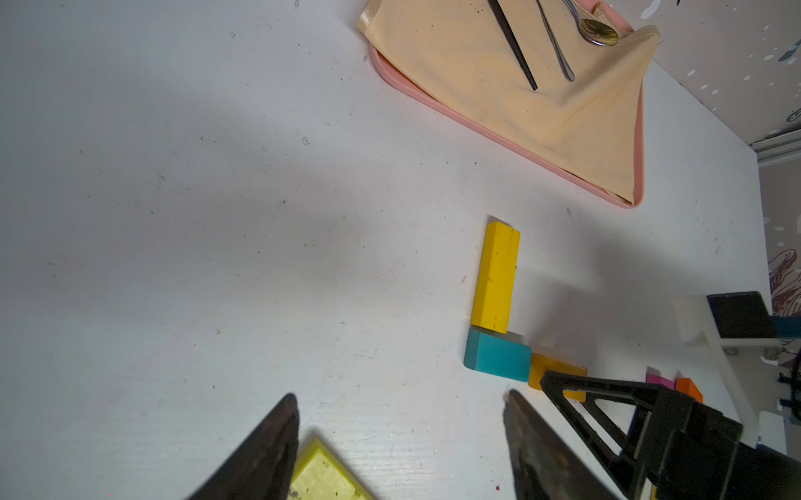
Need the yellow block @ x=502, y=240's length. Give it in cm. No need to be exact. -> ~9 cm
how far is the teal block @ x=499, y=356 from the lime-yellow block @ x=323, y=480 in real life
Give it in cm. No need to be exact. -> ~15 cm
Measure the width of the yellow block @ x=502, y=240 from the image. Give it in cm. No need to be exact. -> ~3 cm
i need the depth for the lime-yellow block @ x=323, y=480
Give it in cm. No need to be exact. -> ~17 cm
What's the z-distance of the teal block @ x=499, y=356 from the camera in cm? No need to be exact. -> ~24 cm
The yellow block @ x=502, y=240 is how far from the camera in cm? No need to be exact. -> ~26 cm
